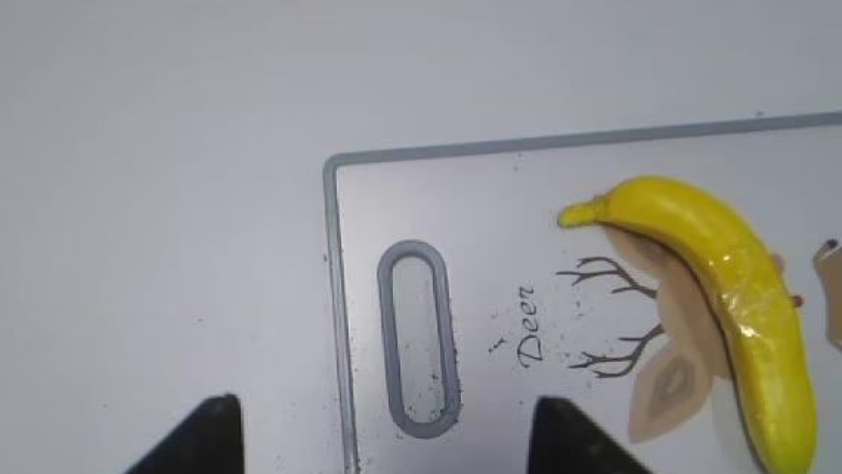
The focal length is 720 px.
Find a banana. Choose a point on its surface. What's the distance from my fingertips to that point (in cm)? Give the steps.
Where the fingertips would meet: at (386, 455), depth ≈ 12.0 cm
Banana: at (672, 213), depth ≈ 38.4 cm
Ahead = object depth - fingertip depth = 38.4 - 12.0 = 26.4 cm
Right of the fingertips ≈ 15.5 cm
Down from the fingertips ≈ -5.7 cm
Total distance = sqrt(ahead^2 + right^2 + down^2) = sqrt(26.4^2 + 15.5^2 + (-5.7)^2) = 31.1 cm
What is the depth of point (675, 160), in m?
0.420
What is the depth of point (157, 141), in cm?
43.9
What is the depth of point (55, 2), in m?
0.455
